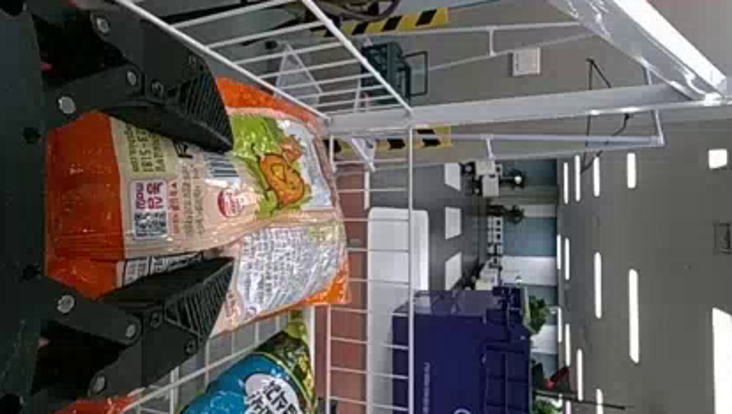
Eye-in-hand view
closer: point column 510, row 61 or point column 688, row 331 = point column 510, row 61
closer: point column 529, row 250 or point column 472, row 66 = point column 472, row 66
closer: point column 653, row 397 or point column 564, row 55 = point column 564, row 55
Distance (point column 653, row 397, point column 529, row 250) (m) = 4.62
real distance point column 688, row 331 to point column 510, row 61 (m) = 3.58
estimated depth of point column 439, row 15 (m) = 2.01
